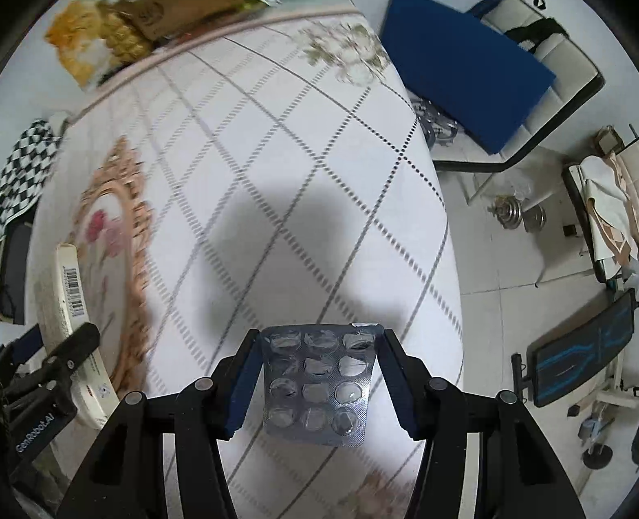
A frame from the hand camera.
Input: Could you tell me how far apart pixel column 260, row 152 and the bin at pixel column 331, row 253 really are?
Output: Not in this picture.
